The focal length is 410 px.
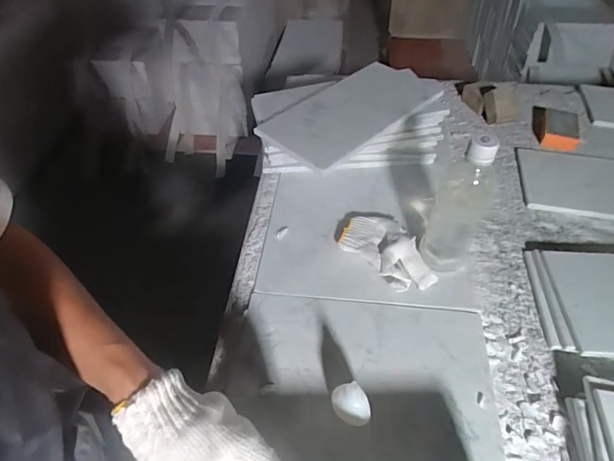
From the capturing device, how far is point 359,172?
72.1cm

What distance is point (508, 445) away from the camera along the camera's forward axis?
0.445m

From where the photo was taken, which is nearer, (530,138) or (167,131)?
(530,138)

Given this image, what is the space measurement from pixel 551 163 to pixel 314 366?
1.950ft

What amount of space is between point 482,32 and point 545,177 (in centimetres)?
177.9

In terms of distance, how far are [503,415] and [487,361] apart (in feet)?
0.201

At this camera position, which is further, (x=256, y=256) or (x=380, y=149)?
(x=380, y=149)

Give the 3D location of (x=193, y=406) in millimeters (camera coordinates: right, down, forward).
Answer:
(-80, 125, 292)

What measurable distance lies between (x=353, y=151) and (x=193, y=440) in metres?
0.452

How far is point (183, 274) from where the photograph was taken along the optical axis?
1864 millimetres

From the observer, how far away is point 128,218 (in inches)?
72.17

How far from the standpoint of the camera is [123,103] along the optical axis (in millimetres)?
1755

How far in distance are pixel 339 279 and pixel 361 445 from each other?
0.697 ft

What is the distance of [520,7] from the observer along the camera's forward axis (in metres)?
1.835

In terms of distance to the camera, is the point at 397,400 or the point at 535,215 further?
the point at 535,215

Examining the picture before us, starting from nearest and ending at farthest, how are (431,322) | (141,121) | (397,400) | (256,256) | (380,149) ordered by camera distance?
(397,400)
(431,322)
(256,256)
(380,149)
(141,121)

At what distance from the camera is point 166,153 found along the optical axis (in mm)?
1757

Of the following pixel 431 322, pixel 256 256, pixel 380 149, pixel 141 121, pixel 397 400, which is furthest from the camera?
pixel 141 121

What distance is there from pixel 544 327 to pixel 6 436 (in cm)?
56.9

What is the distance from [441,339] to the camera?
51.9 centimetres

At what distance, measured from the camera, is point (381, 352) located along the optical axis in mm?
509

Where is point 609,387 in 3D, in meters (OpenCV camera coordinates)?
(0.329, 0.171, 0.449)

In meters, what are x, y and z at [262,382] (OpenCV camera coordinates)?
(-0.052, 0.177, 0.482)
